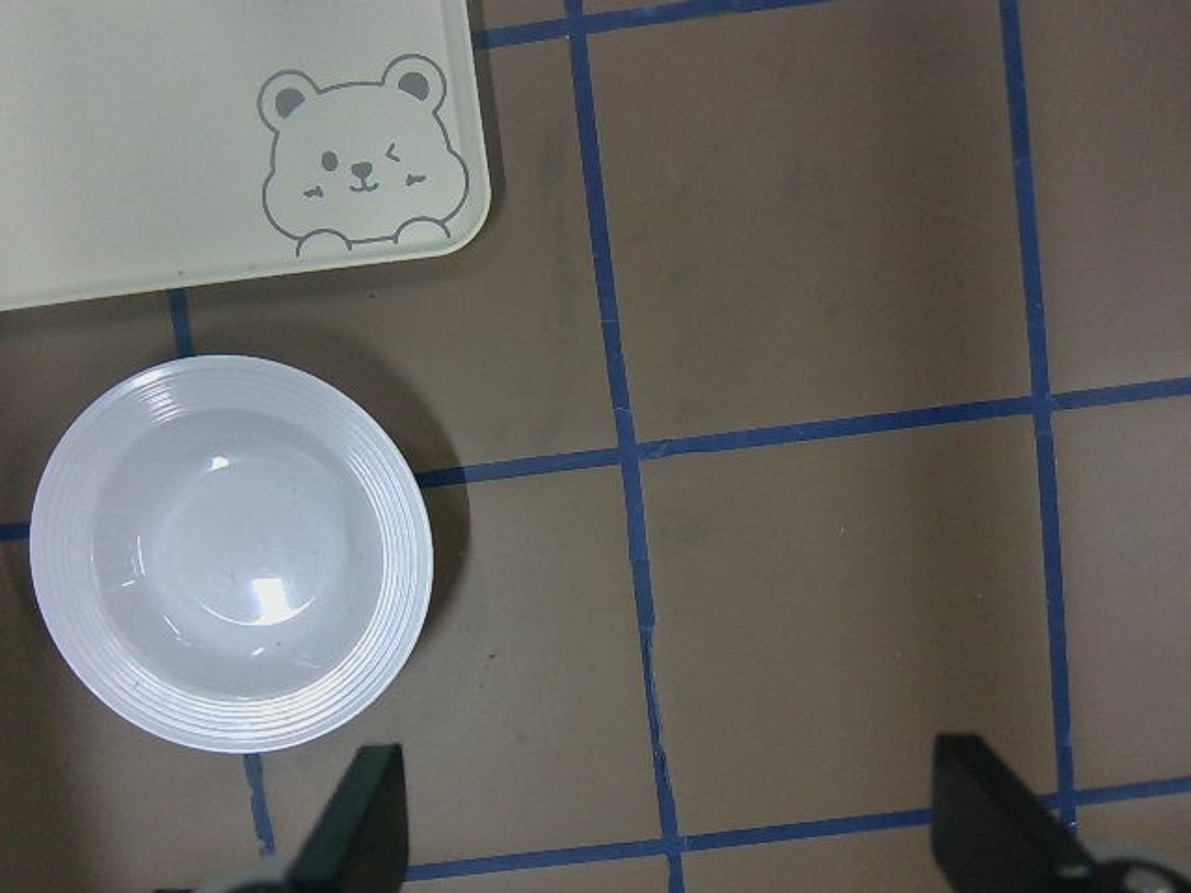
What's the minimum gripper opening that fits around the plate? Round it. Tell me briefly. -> 22 cm
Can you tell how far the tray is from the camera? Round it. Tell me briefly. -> Depth: 48 cm.
